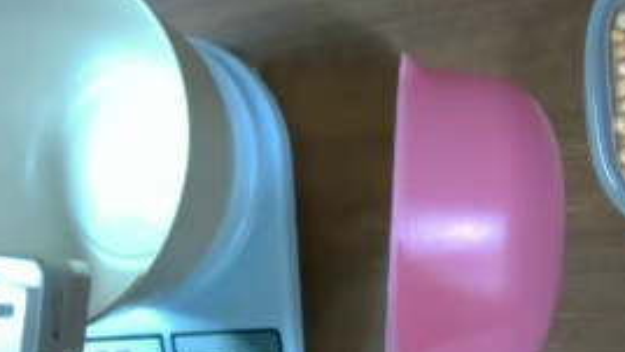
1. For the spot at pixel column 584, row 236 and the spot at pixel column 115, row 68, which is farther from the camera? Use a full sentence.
Out of the spot at pixel column 584, row 236 and the spot at pixel column 115, row 68, the one further from the camera is the spot at pixel column 115, row 68.
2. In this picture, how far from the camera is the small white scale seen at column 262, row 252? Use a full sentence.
Measured from the camera, the small white scale seen at column 262, row 252 is 15.3 inches away.
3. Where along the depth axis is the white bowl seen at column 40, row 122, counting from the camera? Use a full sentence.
The white bowl seen at column 40, row 122 appears at a camera distance of 17.0 inches.
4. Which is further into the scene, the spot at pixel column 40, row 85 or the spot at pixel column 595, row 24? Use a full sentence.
Of the spot at pixel column 40, row 85 and the spot at pixel column 595, row 24, the more distant from the viewpoint is the spot at pixel column 40, row 85.
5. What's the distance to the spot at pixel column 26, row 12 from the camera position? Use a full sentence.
The distance between the camera and the spot at pixel column 26, row 12 comes out to 15.4 inches.
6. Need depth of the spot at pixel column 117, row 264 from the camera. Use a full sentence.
The spot at pixel column 117, row 264 has a depth from the camera of 16.3 inches.
